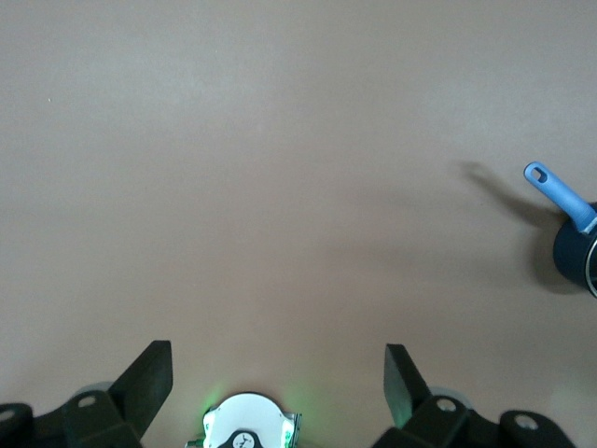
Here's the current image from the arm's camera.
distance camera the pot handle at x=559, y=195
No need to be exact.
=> 54 centimeters
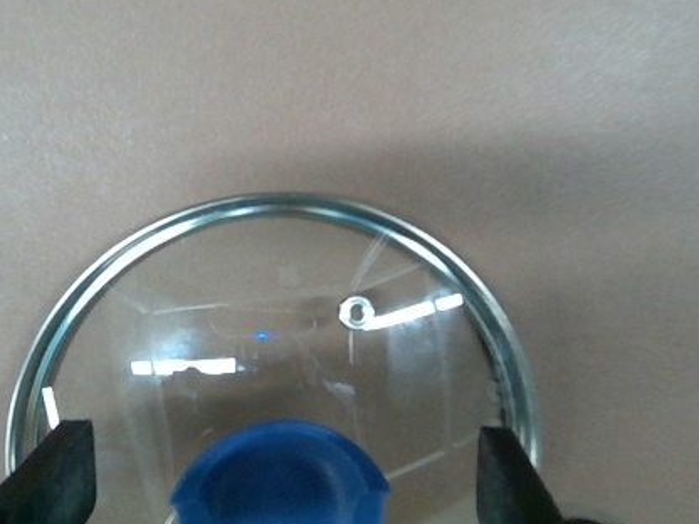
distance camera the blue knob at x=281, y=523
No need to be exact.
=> 17 centimeters
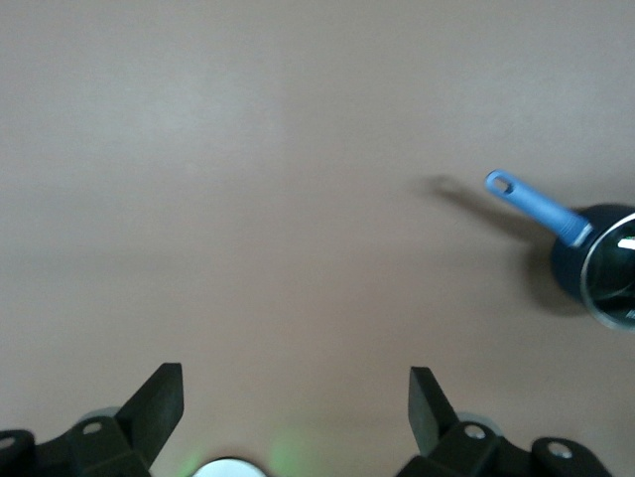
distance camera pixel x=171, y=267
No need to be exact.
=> 62 centimeters
